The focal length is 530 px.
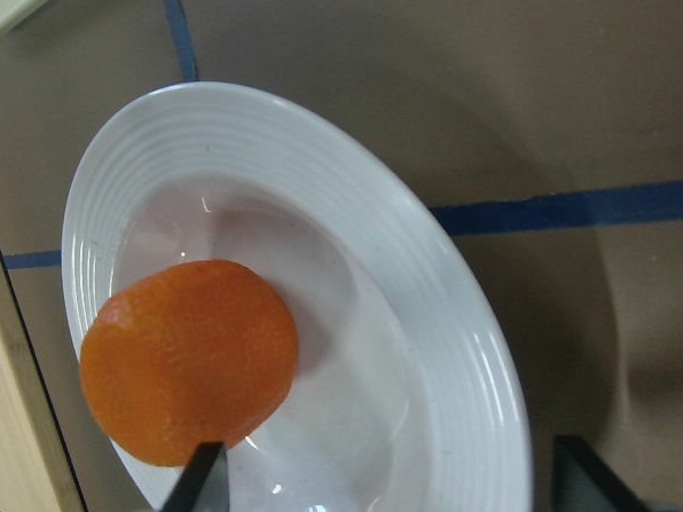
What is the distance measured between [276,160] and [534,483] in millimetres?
135

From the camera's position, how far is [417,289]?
5.70 inches

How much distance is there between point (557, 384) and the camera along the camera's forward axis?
161mm

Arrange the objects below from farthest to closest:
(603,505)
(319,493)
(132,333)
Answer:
1. (319,493)
2. (132,333)
3. (603,505)

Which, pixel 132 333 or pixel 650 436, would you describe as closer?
pixel 650 436

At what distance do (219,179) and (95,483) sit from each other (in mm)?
315

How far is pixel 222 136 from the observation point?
0.561ft

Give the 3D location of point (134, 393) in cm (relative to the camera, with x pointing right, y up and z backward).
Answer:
(-6.6, -4.4, -17.1)

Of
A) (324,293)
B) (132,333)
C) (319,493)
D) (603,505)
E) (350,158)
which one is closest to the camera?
(603,505)

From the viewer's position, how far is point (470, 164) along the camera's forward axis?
0.513ft

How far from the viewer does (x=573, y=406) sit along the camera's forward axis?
0.160 m

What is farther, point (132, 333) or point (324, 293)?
point (324, 293)

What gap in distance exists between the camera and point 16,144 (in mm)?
314

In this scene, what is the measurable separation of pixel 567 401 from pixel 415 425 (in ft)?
0.163

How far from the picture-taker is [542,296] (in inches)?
6.11

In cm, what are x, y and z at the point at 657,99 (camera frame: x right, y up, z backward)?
(7.6, 3.8, -12.6)

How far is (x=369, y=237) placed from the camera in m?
0.149

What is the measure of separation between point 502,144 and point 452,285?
0.045 m

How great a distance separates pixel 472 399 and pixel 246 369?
7.4cm

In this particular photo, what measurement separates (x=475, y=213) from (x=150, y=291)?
108 mm

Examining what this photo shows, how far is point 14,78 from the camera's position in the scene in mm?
294

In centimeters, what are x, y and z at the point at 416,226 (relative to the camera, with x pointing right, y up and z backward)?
(1.9, 0.8, -13.7)

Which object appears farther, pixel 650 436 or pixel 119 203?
pixel 119 203
